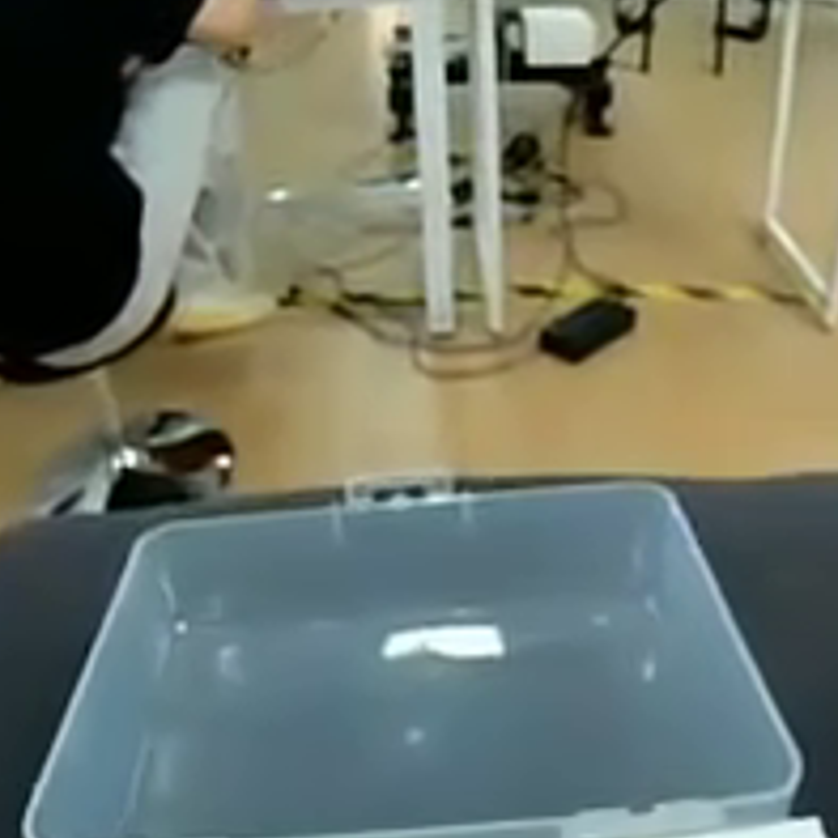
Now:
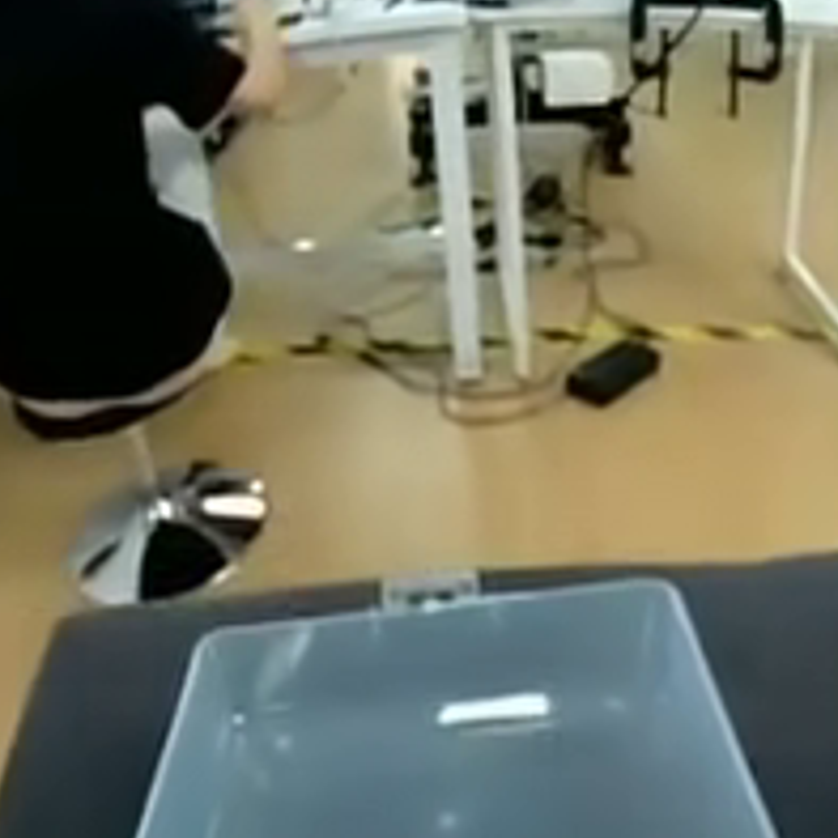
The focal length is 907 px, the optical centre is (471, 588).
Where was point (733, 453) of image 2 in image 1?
[708, 412]
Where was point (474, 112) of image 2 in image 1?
[454, 70]
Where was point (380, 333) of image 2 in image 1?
[353, 286]
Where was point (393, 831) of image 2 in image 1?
[352, 751]
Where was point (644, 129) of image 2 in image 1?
[626, 88]
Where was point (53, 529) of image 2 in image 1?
[16, 478]
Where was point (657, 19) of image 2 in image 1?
out of view
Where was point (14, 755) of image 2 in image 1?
out of view
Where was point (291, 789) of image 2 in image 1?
[239, 703]
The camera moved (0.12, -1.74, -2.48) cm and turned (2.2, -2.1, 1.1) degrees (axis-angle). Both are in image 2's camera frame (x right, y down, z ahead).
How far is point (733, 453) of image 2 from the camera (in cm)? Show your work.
In image 1: (708, 412)
Lens distortion: too large to triangulate
Depth ≈ 158.0 cm
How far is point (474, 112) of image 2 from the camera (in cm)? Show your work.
In image 1: (454, 70)
Lens distortion: too large to triangulate
Depth ≈ 276.7 cm
